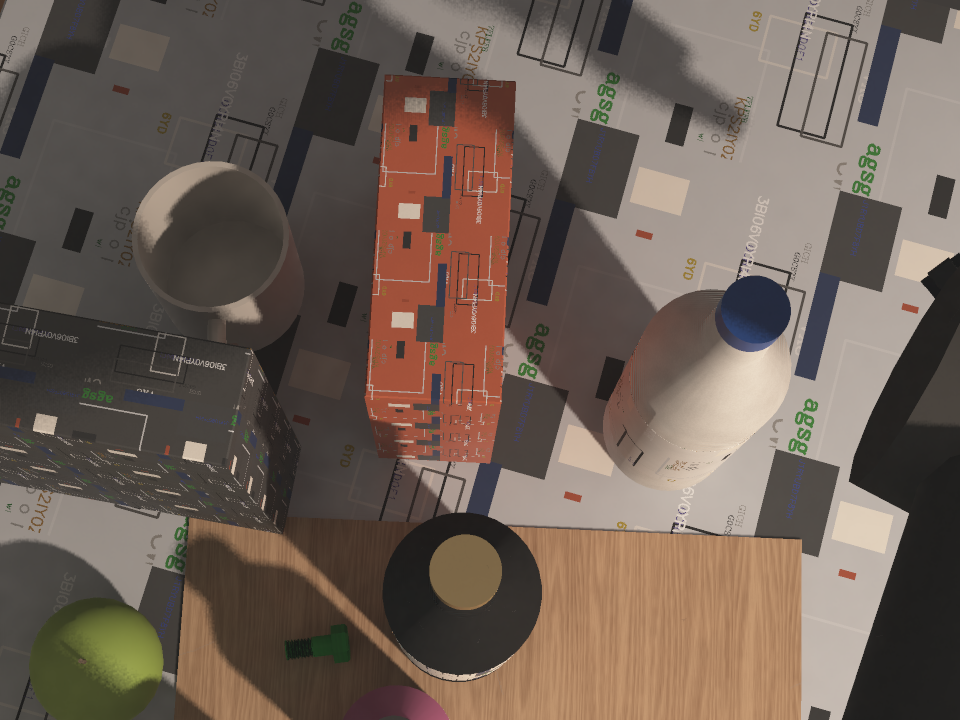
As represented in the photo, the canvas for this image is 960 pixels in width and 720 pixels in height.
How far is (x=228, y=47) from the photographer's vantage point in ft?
3.531

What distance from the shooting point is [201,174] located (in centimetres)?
95.8

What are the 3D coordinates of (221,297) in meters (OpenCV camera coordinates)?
(-0.155, -0.038, 1.039)

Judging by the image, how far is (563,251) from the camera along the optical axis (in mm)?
1054

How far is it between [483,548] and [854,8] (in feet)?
1.759

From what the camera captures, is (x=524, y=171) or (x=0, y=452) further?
(x=524, y=171)

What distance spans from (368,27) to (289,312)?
19.6 centimetres

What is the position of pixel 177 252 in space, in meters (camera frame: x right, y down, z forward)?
(-0.183, -0.065, 1.044)

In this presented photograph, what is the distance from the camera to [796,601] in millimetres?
1011

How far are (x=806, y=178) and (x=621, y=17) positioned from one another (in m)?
0.154

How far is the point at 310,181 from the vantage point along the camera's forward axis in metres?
1.060

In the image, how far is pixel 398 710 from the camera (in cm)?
88.4

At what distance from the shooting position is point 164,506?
0.974 m

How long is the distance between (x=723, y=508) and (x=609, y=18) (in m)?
0.315

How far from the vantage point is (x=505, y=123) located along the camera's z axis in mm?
863

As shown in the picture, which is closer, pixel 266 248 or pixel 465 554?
pixel 465 554

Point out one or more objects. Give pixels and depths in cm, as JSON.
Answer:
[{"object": "bolt", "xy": [322, 645], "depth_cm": 98.5}, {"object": "bottle", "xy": [700, 383], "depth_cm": 81.0}]

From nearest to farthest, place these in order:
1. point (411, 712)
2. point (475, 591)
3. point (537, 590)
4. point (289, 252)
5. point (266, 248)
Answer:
point (475, 591)
point (537, 590)
point (411, 712)
point (289, 252)
point (266, 248)
